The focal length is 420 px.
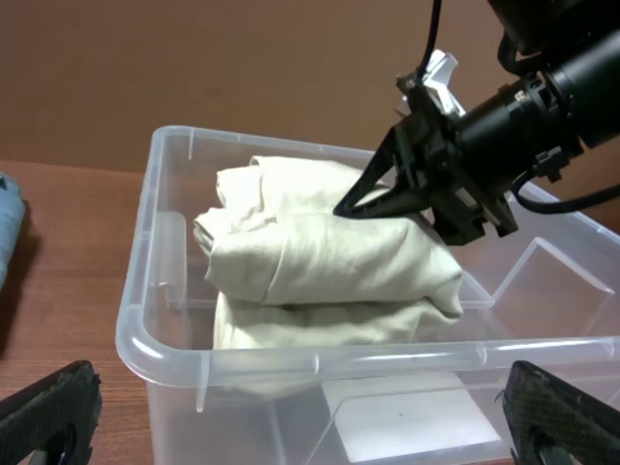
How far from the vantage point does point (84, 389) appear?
0.088 meters

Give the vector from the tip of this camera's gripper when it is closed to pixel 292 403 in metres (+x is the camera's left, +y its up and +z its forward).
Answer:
(0.005, -0.038, 0.081)

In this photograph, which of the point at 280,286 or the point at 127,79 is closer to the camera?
the point at 280,286

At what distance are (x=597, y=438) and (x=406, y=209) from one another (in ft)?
0.664

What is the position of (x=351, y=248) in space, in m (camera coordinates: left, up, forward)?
(-0.024, -0.009, 0.243)

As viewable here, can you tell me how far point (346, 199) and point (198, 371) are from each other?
0.594ft

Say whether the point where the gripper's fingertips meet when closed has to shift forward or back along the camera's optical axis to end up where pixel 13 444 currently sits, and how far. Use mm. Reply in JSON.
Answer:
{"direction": "back", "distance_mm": 28}

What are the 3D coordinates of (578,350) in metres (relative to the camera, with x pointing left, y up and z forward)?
(-0.131, -0.058, 0.204)

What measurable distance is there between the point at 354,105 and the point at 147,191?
404 mm

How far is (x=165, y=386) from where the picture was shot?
14.6 cm

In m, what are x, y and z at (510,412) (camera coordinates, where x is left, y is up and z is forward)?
(-0.045, -0.041, 0.094)

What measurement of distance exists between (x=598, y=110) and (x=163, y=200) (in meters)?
0.267

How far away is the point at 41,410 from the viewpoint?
7.4cm

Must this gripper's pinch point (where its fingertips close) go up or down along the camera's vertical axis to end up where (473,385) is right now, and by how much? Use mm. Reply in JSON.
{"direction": "down", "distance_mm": 41}

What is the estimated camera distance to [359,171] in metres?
0.382

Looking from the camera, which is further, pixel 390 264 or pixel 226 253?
pixel 390 264

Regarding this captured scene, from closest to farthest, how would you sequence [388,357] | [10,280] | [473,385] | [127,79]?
1. [388,357]
2. [473,385]
3. [10,280]
4. [127,79]

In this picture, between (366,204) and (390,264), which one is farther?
(366,204)

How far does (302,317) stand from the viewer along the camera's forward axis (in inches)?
10.08

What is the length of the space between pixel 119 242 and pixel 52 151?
0.686 ft

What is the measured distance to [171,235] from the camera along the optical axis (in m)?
0.278

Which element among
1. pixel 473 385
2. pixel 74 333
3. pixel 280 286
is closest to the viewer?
pixel 473 385

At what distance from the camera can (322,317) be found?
0.260 m

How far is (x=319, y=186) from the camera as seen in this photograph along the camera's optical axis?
13.03 inches

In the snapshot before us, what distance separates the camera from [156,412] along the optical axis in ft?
0.544

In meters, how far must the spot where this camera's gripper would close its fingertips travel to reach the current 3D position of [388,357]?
0.085

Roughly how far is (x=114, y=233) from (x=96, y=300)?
11.0 centimetres
